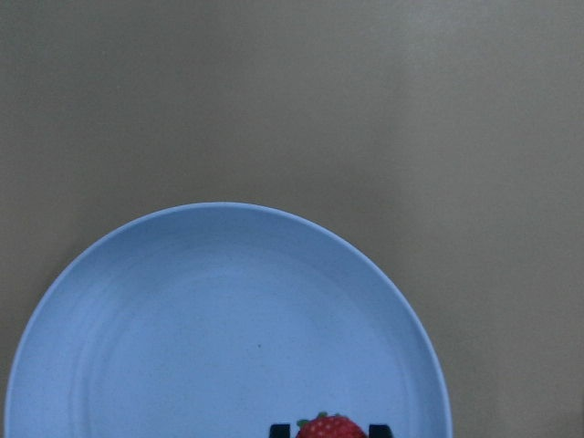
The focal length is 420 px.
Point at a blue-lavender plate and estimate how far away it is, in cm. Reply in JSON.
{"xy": [228, 320], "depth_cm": 23.9}
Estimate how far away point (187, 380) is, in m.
0.237
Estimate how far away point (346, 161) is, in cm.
24.1
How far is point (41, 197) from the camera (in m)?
0.254
